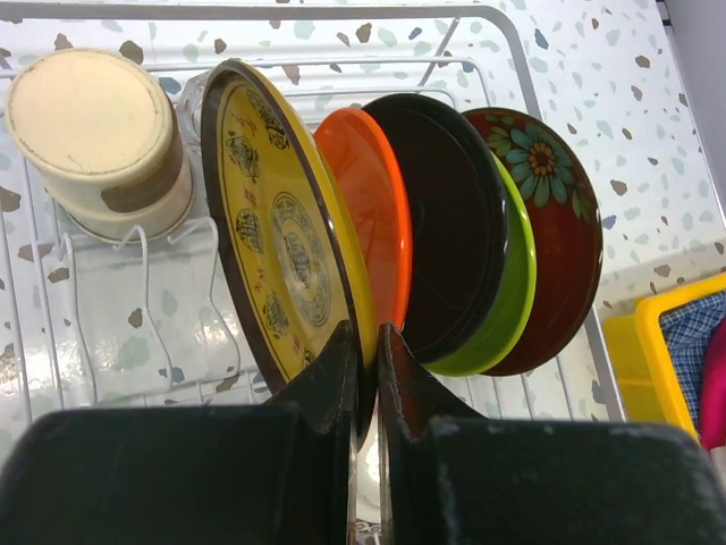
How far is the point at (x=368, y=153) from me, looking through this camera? Maybe 0.193 metres.
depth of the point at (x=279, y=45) 0.343 metres, roughly.
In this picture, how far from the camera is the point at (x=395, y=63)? The camera is 0.371 metres from the point at (x=395, y=63).
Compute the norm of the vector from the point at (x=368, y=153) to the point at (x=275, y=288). It comes to 0.077 metres.
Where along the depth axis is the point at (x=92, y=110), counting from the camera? I'd say 0.193 metres.
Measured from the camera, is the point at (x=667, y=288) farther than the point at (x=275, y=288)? yes
